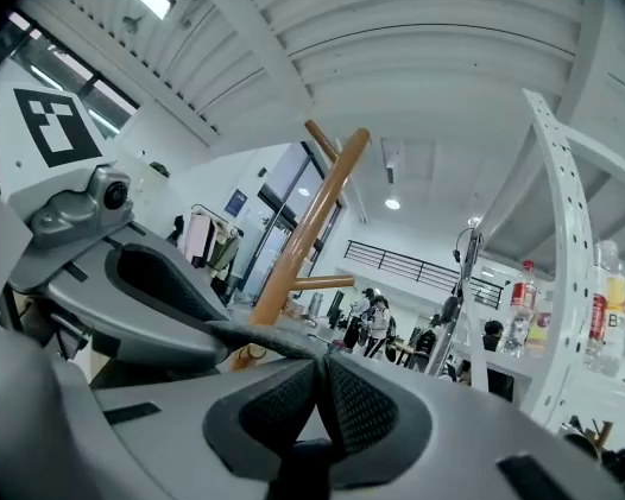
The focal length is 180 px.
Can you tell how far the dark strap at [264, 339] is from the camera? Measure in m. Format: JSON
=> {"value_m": 0.1}
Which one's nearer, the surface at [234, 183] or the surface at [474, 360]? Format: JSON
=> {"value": "surface at [474, 360]"}
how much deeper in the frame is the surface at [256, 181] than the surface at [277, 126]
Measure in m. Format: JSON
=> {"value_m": 1.6}
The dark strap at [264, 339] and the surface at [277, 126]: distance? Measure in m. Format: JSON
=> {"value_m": 2.0}
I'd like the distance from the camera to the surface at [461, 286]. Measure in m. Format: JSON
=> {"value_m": 0.5}
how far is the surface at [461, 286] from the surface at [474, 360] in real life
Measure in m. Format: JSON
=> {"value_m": 0.4}
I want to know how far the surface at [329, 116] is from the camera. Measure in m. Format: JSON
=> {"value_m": 1.3}
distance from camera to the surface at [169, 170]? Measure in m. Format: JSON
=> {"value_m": 1.9}
